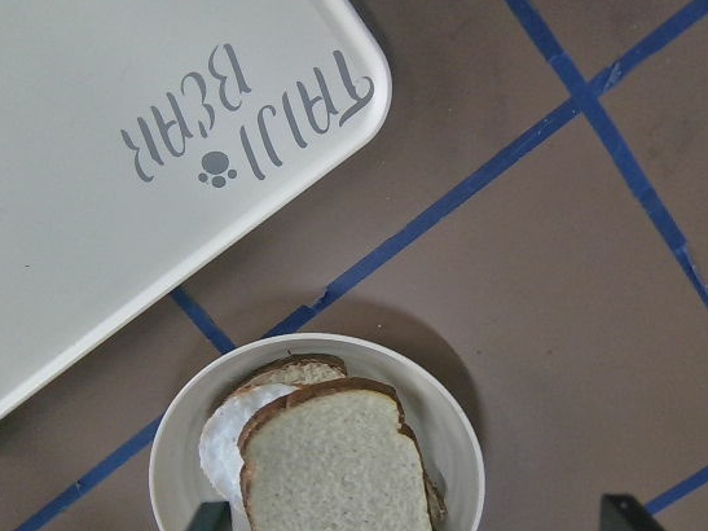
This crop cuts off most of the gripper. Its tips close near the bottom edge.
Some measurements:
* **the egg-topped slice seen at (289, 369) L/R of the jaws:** left
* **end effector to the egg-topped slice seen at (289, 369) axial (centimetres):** 18.6
